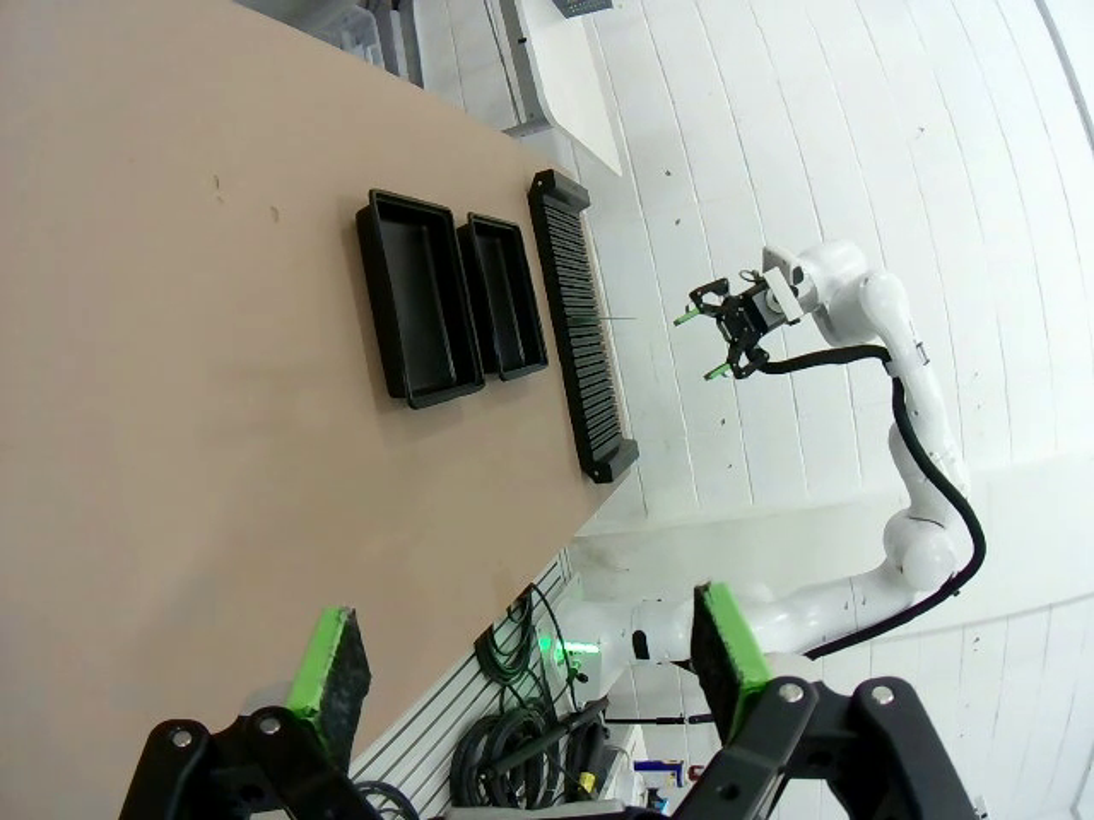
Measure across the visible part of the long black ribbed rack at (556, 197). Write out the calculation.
Physical span: about 46.9 cm
Edge pixels: (552, 171), (613, 479)
Apparent span = sqrt((613 - 552)^2 + (479 - 171)^2) = 314 px
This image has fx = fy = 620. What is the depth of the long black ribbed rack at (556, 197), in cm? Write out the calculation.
Distance from the camera = focal length * physical span / apparent span = 620 * 46.9 / 314 = 92.6 cm
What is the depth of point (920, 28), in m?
1.473
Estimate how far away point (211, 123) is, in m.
0.350
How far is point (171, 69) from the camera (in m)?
0.314
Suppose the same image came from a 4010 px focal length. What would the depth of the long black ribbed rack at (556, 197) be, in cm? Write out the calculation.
Distance from the camera = focal length * physical span / apparent span = 4010 * 46.9 / 314 = 598.9 cm
